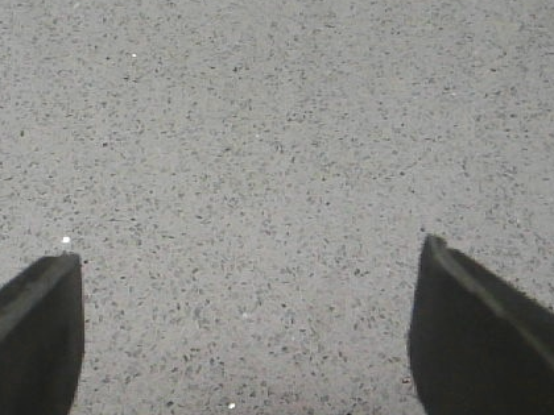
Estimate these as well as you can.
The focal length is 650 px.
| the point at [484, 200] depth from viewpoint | 33.6 centimetres |
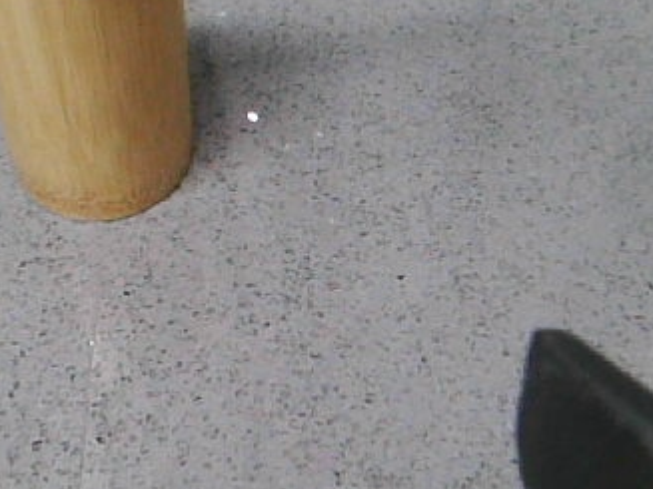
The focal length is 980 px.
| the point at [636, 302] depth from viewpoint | 40.0 centimetres |
